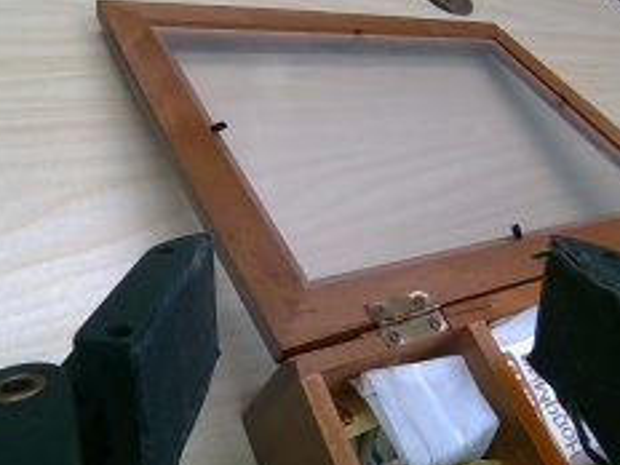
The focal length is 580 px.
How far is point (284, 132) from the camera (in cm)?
27.6
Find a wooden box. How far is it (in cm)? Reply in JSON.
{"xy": [391, 153], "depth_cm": 29.8}
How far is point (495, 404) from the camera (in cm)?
17.8
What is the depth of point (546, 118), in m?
0.383
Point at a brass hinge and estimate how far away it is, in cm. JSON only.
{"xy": [407, 319], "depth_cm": 17.8}
